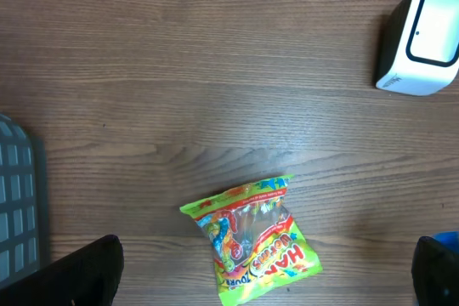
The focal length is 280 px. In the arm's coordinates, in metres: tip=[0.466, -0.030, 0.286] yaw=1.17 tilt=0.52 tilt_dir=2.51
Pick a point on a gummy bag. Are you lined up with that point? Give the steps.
Gummy bag: at (265, 257)
Where the gripper would land: (237, 190)
Offset right in the image ≈ 0.037 m
Offset up in the image ≈ -0.085 m
Image right, in the arm's axes = (cos(yaw), sin(yaw)) = (cos(1.17), sin(1.17)) = (0.390, 0.921)
Image up, in the arm's axes = (-sin(yaw), cos(yaw)) = (-0.921, 0.390)
Move = offset right × image right + offset up × image up = 0.037 × (0.390, 0.921) + (-0.085) × (-0.921, 0.390) = (0.093, 0.001) m
Target = tip + move = (0.466, -0.030) + (0.093, 0.001) = (0.559, -0.029) m
Distance to move = √(0.093² + 0.001²) = 0.093 m
Lined up (within 0.02 m)? 0.093 ≥ 0.02, so no
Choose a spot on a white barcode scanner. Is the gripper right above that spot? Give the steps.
White barcode scanner: at (429, 26)
Where the gripper would land: (237, 190)
Offset right in the image ≈ 0.233 m
Offset up in the image ≈ 0.206 m
Image right, in the arm's axes = (cos(yaw), sin(yaw)) = (cos(1.17), sin(1.17)) = (0.390, 0.921)
Image up, in the arm's axes = (-sin(yaw), cos(yaw)) = (-0.921, 0.390)
Move = offset right × image right + offset up × image up = 0.233 × (0.390, 0.921) + 0.206 × (-0.921, 0.390) = (-0.099, 0.295) m
Target = tip + move = (0.466, -0.030) + (-0.099, 0.295) = (0.367, 0.265) m
Distance to move = √((-0.099)² + 0.295²) = 0.311 m
Lined up (within 0.02 m)? 0.311 ≥ 0.02, so no
